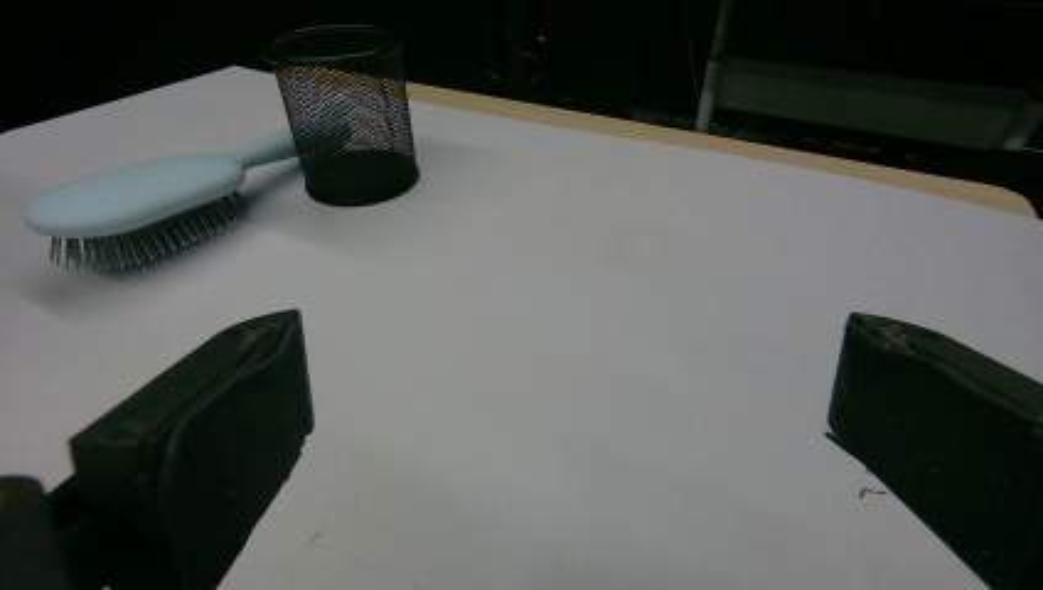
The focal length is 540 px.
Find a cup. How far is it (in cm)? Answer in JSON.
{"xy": [335, 62], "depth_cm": 30.9}
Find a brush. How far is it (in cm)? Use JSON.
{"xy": [129, 215], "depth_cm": 28.8}
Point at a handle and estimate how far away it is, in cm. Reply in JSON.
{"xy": [274, 148], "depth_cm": 38.8}
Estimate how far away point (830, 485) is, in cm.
19.9
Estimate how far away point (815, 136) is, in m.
1.815
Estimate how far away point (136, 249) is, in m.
0.312
